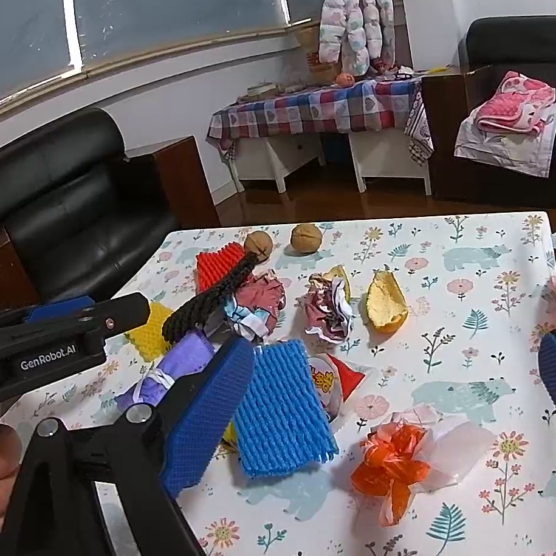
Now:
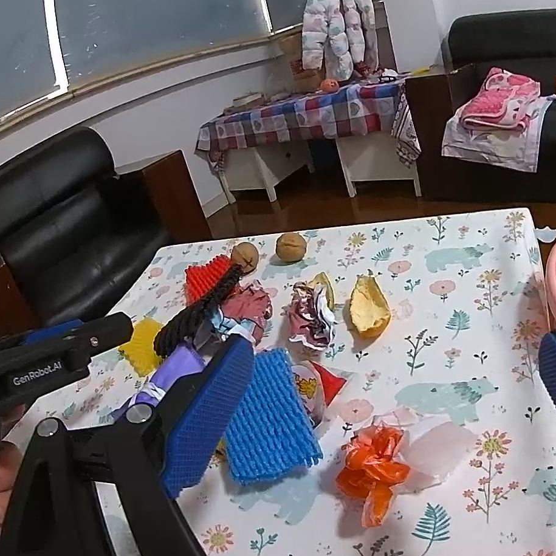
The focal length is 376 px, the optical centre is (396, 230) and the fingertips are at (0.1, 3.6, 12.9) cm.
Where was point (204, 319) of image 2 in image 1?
[217, 306]
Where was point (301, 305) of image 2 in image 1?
[318, 297]
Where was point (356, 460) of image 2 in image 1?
[376, 458]
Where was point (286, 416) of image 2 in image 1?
[302, 409]
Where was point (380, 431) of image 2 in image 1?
[401, 429]
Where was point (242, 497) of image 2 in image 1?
[250, 491]
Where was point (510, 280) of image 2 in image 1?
[528, 282]
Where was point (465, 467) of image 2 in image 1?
[482, 468]
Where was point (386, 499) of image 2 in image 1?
[405, 498]
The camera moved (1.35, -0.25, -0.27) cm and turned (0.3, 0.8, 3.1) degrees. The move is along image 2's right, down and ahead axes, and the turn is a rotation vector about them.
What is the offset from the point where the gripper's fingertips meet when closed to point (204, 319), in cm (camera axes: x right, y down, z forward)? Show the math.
Same point in image 1: (217, 306)
Lens distortion: too large to triangulate
Depth ≈ 27.2 cm
Right of the camera ≈ -15.7 cm
Down from the camera ≈ 7.3 cm
From the fingertips = (right, down, depth) - fingertips = (-15.7, 7.3, 27.2) - (0.1, 3.6, 12.9) = (-15.8, 3.7, 14.3) cm
If I closed now, would that point be between the fingertips? no
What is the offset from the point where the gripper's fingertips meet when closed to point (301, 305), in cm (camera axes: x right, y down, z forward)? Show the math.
Same point in image 1: (318, 297)
Lens distortion: too large to triangulate
Depth ≈ 28.8 cm
Right of the camera ≈ -7.6 cm
Down from the camera ≈ 6.0 cm
From the fingertips = (right, down, depth) - fingertips = (-7.6, 6.0, 28.8) - (0.1, 3.6, 12.9) = (-7.7, 2.4, 15.9) cm
If I closed now, would that point be between the fingertips? no
